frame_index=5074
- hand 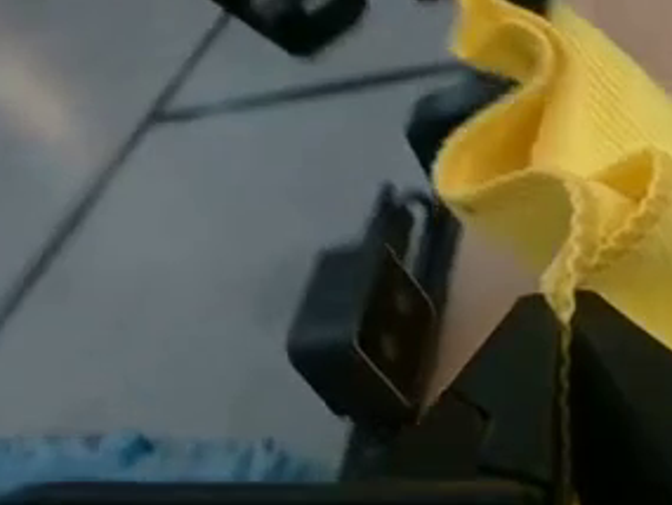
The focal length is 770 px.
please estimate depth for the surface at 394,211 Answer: Approximately 0.30 metres.
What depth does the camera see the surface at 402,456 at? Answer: Approximately 0.06 metres.
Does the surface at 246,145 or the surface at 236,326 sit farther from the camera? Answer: The surface at 246,145.
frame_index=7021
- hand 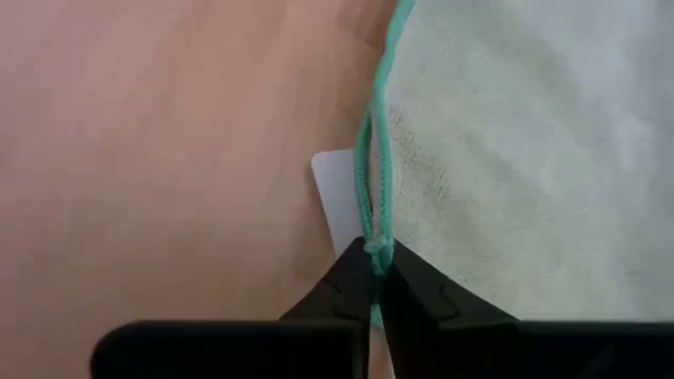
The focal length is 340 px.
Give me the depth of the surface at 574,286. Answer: Approximately 0.15 metres.
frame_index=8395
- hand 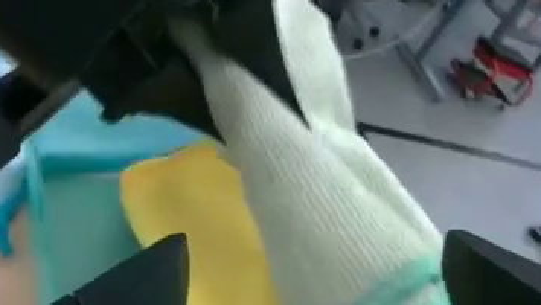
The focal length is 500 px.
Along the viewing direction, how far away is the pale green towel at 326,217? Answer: Approximately 0.14 metres.
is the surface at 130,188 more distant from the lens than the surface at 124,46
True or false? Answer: True.
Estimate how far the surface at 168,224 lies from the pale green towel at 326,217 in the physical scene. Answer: Approximately 0.13 metres.
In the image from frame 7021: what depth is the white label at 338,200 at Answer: Approximately 0.12 metres.
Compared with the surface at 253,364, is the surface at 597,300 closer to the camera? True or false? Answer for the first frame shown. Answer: True.
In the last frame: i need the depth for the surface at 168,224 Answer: Approximately 0.25 metres.
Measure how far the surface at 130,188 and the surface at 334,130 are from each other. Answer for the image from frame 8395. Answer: Approximately 0.12 metres.
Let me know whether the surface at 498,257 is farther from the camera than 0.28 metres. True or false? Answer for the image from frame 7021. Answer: False.
